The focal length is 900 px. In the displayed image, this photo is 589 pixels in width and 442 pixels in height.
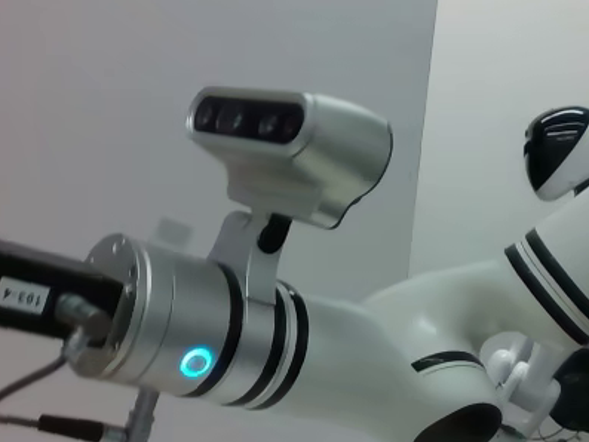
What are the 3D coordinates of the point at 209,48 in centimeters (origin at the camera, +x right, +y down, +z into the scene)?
(-7.4, -15.1, 79.5)

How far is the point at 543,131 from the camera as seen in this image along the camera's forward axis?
1999 millimetres

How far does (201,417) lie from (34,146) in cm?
28.2

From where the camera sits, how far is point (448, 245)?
2423 mm

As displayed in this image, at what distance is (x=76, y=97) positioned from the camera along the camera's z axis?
80.5cm

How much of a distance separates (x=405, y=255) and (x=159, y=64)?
0.273 metres

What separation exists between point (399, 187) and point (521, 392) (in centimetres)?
119.3

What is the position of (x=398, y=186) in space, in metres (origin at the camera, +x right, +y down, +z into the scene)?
(0.088, -0.029, 0.766)

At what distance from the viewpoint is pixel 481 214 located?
241.7 centimetres

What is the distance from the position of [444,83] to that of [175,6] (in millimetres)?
1731

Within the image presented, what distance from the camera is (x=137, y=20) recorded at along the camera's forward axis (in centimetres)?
80.5

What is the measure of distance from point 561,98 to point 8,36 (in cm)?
186.4

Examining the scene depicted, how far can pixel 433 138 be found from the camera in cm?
244.6

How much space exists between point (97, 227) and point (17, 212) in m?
0.074

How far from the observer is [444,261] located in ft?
7.948

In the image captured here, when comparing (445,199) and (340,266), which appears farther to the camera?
(445,199)

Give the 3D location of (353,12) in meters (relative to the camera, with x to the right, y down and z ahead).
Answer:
(0.051, -0.178, 0.784)

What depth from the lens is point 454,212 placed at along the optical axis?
7.959 ft

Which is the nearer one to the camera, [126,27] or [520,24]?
[126,27]

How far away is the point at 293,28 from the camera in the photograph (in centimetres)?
78.8
